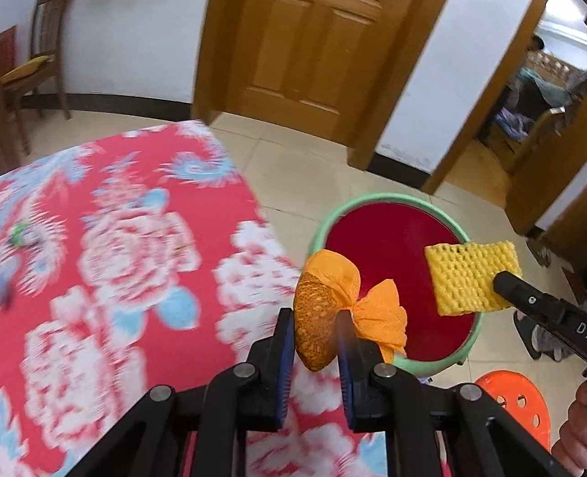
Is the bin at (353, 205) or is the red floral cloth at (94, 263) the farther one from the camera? The bin.
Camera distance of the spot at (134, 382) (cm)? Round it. 15 cm.
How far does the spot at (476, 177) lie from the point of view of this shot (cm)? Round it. 186 cm.
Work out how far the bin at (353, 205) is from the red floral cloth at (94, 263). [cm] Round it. 30 cm.
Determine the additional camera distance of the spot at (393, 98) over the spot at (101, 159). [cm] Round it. 82 cm.
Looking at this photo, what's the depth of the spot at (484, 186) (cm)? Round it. 180 cm.
